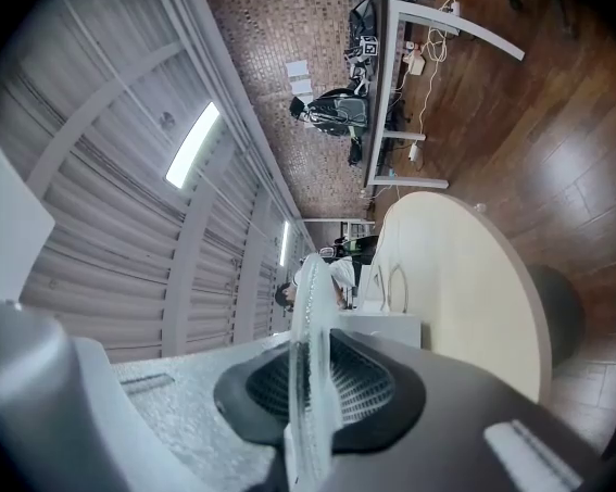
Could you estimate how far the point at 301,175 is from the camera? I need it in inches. 133.7 inches.
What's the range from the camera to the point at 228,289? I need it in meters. 2.627 meters.
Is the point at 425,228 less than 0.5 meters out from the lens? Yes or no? Yes.
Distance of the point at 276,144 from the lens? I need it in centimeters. 271.7 centimeters.
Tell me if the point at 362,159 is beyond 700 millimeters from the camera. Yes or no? Yes.
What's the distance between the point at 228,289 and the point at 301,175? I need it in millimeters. 2674 millimeters.
